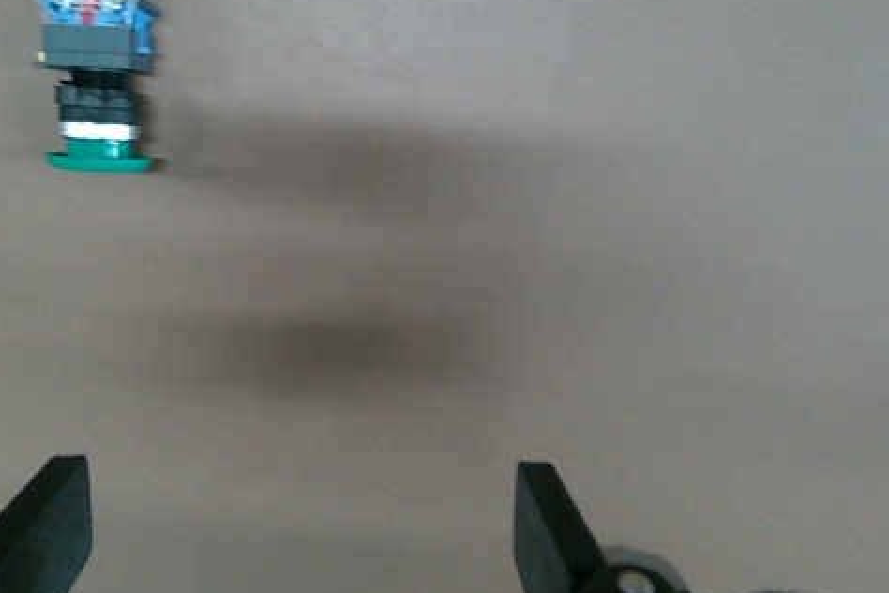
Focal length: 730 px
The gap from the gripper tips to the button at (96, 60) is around 0.17 m.
